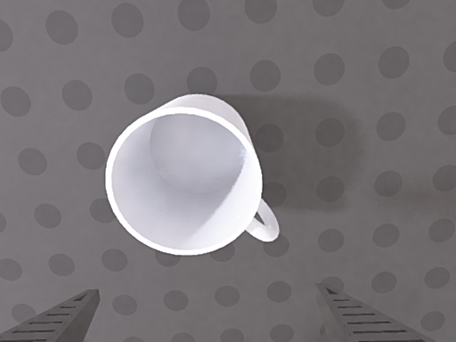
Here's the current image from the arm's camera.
**Question:** distance left right from fingers to the surface at (144, 197)?
1) right: 5 cm
2) left: 5 cm
**Answer:** 2

**Question:** In order to align with the mug at pixel (188, 178), should the arm translate left or right?
1) left
2) right
**Answer:** 1

**Question:** How far forward of the tool tip is the surface at (52, 224), along the tool axis?
1) 18 cm
2) 13 cm
3) 27 cm
4) 39 cm
**Answer:** 1

**Question:** Are the gripper fingertips closer than 59 cm to the surface at (435, 126)?
1) No
2) Yes
**Answer:** 2

**Question:** right shift needed to reach the surface at (52, 224)?
1) Yes
2) No
**Answer:** 2

**Question:** How far is the mug at pixel (188, 178) in front of your fingers, counting only the direction they point?
1) 18 cm
2) 28 cm
**Answer:** 1

